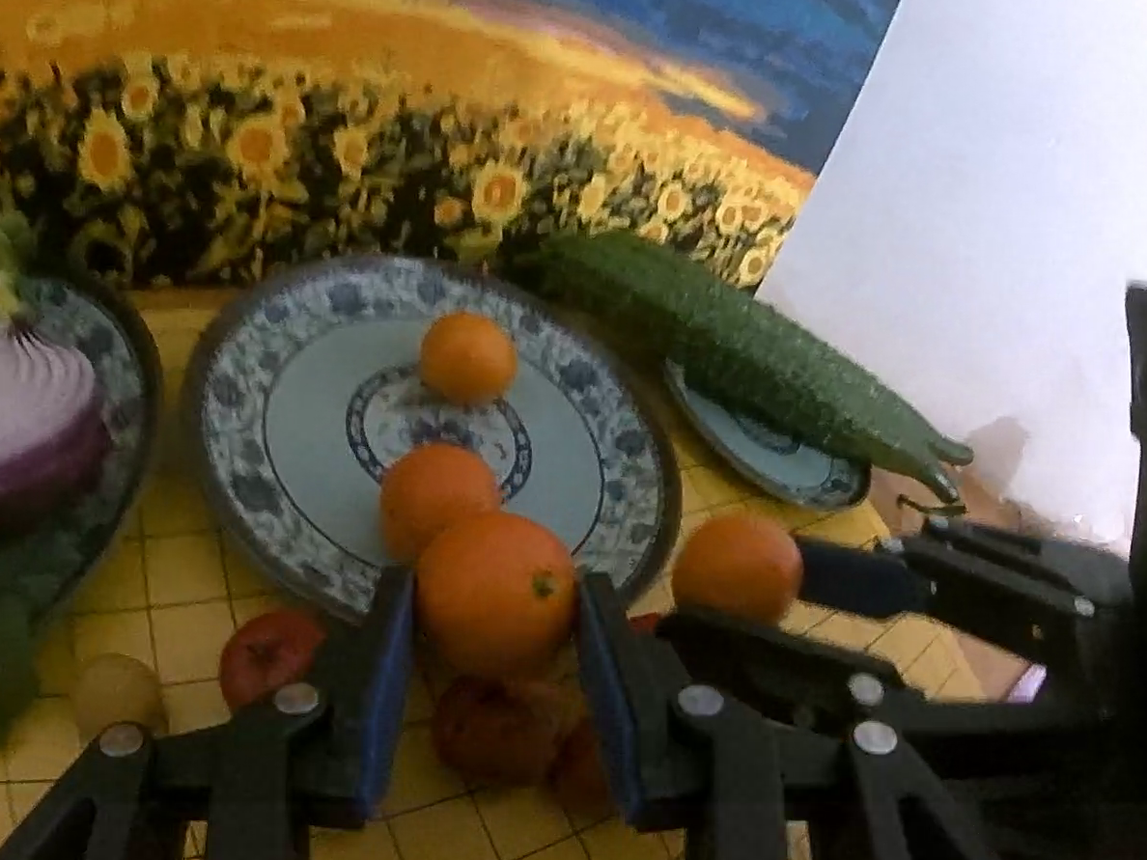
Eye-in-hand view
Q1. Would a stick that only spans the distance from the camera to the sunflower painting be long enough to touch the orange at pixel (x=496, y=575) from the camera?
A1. Yes

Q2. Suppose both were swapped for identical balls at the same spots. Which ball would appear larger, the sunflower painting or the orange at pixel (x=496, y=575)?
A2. The orange

